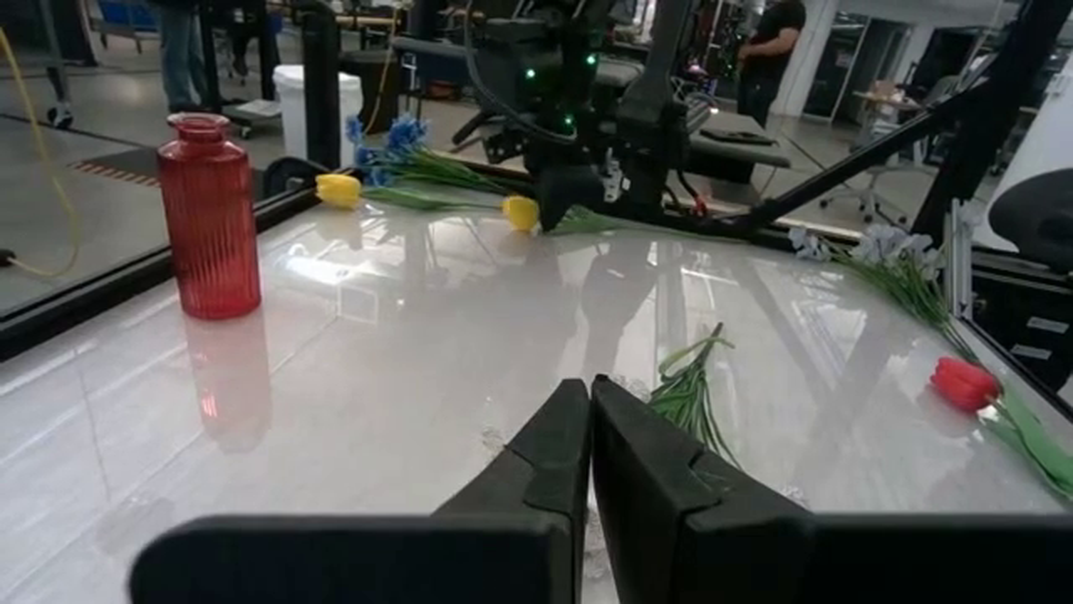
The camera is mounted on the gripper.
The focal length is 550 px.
**If a visual-servo error is the red tulip seen at (963,383)'s pixel position minus the red vase's, does the x part of that error point right or left? Format: JSON**
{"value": "right"}

**To make the red vase as far from the camera as the yellow tulip seen at (337,185), which way would the red vase need to move, away from the camera or toward the camera? Format: JSON**
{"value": "away from the camera"}

**If we keep only the pixel columns to the left of the red vase's center, is the red tulip seen at (963,383)'s center kept? Format: JSON**
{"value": "no"}

**Taking the top-left corner as the origin, which would have the minimum y pixel coordinate, the red vase or the red tulip seen at (963,383)? Format: JSON**
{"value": "the red vase"}

**If the photo were flipped upside down, which of the red tulip seen at (963,383) or the red vase would end up nearer the top edge? Format: JSON**
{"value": "the red tulip"}

